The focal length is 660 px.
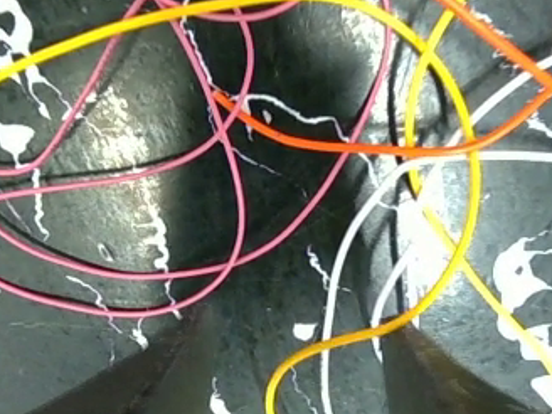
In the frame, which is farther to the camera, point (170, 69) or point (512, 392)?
point (512, 392)

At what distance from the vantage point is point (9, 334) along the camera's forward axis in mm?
166

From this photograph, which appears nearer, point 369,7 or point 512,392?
point 369,7

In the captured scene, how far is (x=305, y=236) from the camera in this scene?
15.9 centimetres

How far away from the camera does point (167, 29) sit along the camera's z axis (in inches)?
5.64

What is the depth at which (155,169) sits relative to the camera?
15.3 cm

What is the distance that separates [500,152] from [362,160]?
0.032 meters

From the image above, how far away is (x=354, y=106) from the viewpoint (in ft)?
0.488

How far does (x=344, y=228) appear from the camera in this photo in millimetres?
158

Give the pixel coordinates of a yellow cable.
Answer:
(475, 172)

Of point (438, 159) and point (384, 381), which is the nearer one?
point (438, 159)

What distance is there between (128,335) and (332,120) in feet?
0.244

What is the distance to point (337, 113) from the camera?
14.9cm

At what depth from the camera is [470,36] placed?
0.144 meters

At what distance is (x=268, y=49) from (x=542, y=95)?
6.0 cm

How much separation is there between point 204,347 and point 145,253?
3.7cm

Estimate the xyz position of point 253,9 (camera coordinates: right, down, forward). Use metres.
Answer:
(-0.005, -0.042, 0.142)

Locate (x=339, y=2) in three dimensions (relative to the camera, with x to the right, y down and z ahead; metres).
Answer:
(0.013, -0.043, 0.140)
